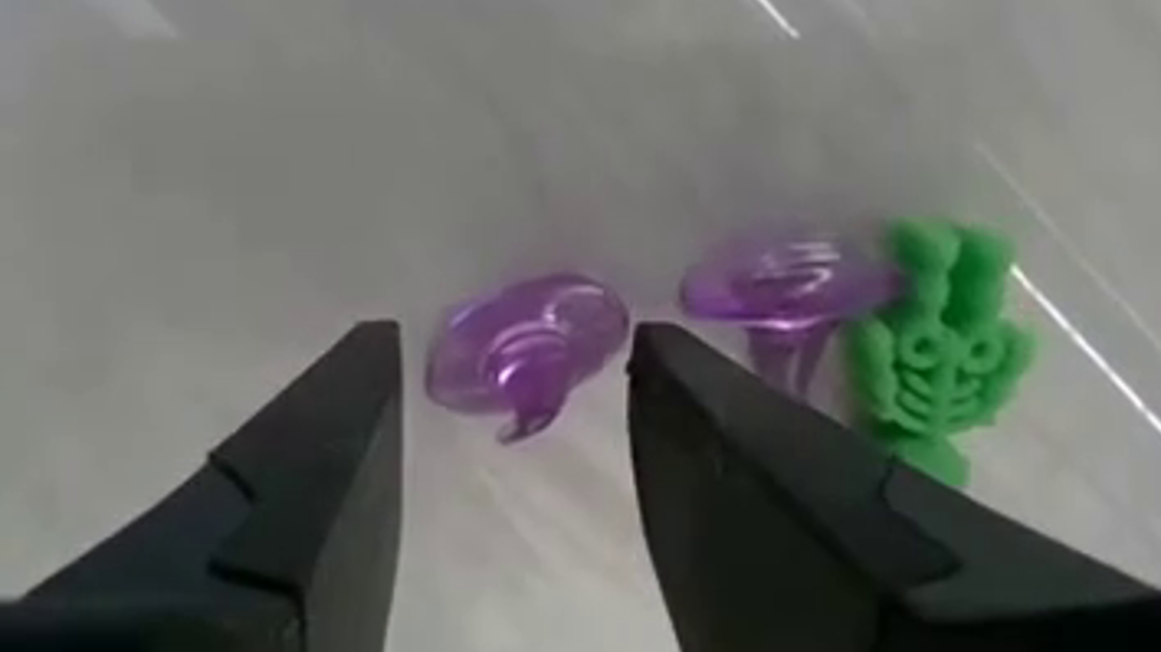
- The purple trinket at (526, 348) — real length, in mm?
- I make the purple trinket at (526, 348) about 22 mm.
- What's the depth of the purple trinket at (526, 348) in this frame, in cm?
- Maybe 12 cm.
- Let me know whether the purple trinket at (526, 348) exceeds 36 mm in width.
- No
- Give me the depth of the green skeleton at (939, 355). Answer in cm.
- It's roughly 11 cm from the lens.
